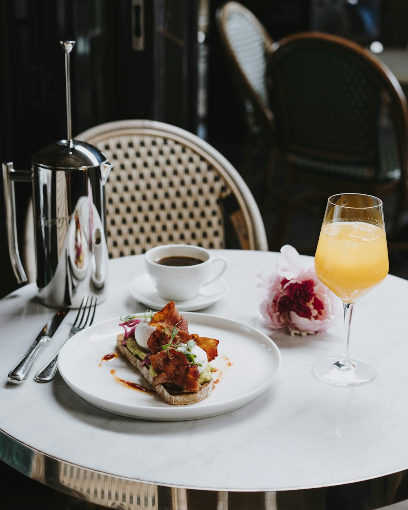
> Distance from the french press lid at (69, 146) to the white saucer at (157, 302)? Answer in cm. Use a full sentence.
Going straight from the white saucer at (157, 302) to the french press lid at (69, 146) covers 24.9 cm.
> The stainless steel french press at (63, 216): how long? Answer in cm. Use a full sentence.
The object referred to as the stainless steel french press at (63, 216) is roughly 36.1 cm long.
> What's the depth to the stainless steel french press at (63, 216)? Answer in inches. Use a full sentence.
In this image, the depth of the stainless steel french press at (63, 216) is roughly 52.9 in.
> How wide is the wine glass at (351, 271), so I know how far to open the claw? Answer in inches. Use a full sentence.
The wine glass at (351, 271) is roughly 3.5 in across.
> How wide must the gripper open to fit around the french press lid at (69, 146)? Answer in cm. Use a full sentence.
The french press lid at (69, 146) is approximately 8.9 cm in width.
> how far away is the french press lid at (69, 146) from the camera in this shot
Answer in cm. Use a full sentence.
In this image, the depth of the french press lid at (69, 146) is roughly 134.9 cm.
